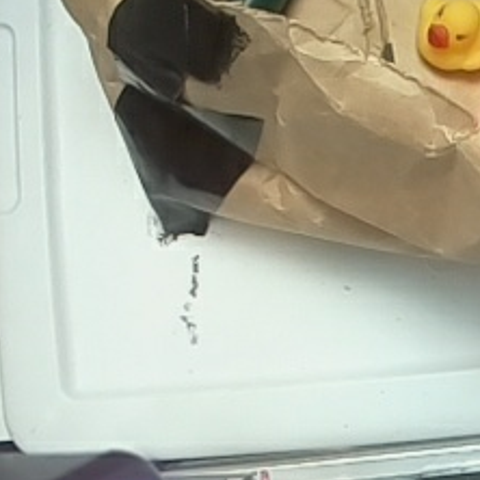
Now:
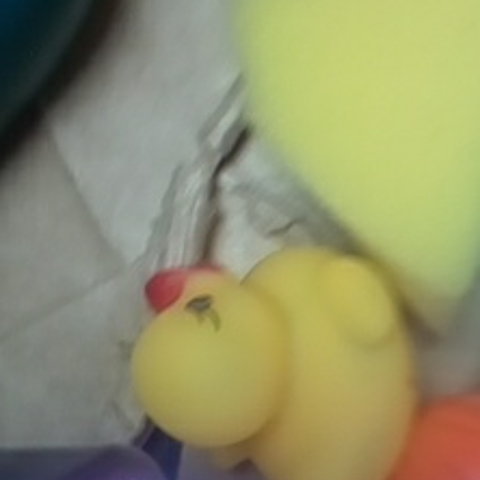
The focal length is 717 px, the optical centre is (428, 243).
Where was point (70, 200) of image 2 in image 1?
out of view
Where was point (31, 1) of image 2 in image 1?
out of view
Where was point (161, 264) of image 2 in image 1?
[363, 7]
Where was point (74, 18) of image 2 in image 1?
out of view
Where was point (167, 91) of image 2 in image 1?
out of view
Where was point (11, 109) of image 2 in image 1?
out of view
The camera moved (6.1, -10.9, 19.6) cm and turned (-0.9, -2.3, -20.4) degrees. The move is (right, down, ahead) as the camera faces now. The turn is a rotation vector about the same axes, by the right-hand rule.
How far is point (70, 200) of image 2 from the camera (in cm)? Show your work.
Match in image 1: out of view, so can't triangulate
Estimated depth ≈ 10.6 cm
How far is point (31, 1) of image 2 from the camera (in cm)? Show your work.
Match in image 1: out of view, so can't triangulate
Estimated depth ≈ 9.0 cm
